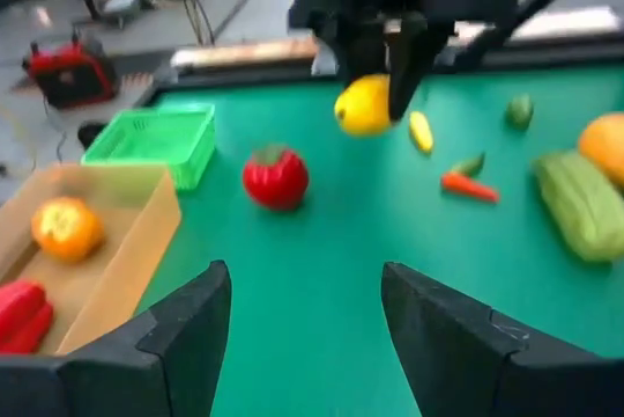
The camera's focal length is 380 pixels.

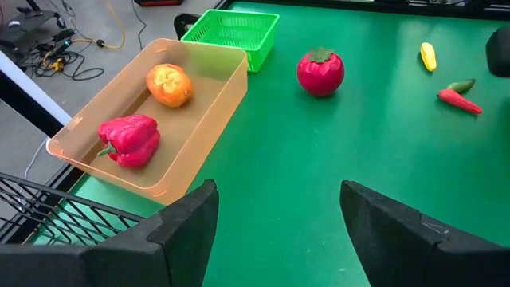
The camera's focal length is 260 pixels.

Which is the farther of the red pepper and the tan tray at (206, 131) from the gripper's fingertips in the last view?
the red pepper
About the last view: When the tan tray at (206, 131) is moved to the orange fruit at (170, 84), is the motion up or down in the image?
up
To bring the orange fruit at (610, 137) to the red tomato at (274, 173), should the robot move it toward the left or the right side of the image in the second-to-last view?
left
